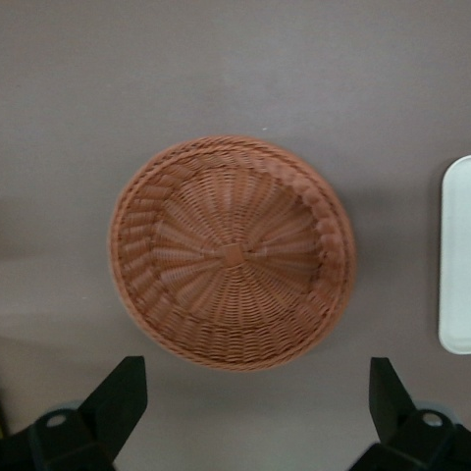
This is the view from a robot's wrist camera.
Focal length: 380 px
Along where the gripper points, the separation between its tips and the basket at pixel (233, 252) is 327 millimetres.
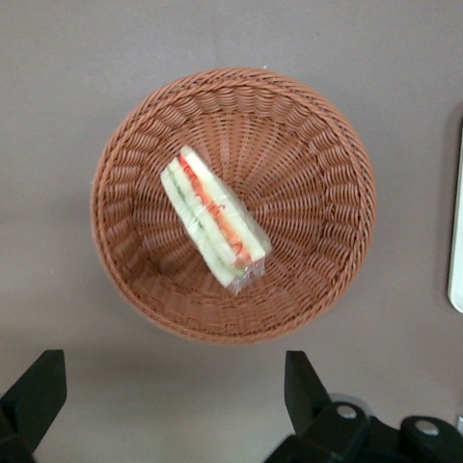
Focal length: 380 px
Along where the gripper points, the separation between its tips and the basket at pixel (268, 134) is 258 millimetres.
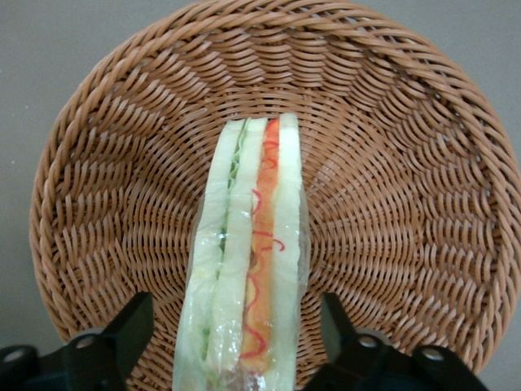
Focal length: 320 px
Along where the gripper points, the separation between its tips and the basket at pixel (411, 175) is 62 millimetres.
